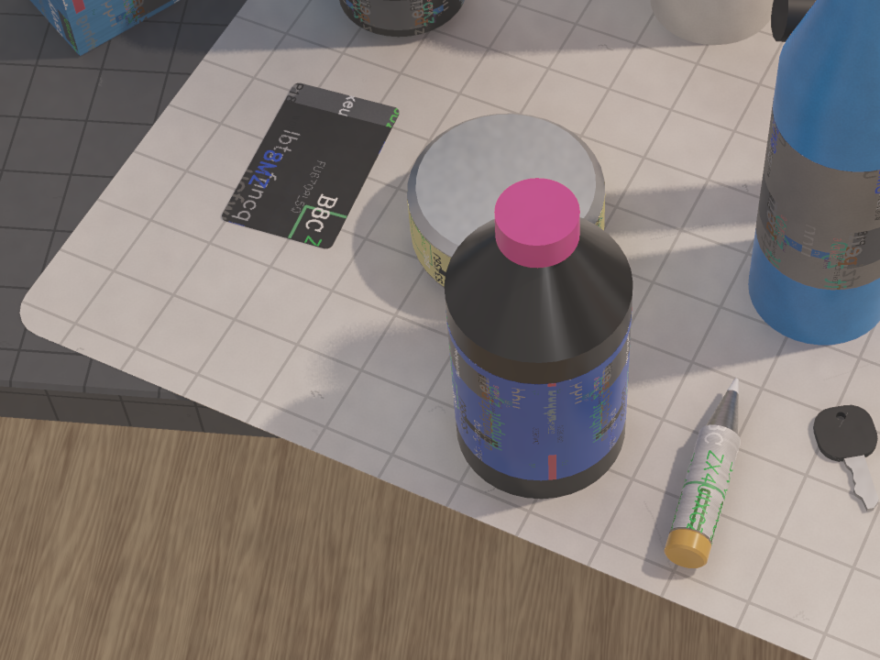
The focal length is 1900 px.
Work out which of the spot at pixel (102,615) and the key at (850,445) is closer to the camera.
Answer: the key at (850,445)
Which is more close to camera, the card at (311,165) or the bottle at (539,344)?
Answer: the bottle
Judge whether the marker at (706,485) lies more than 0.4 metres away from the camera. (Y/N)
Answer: Y
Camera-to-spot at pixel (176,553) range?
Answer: 1.466 metres
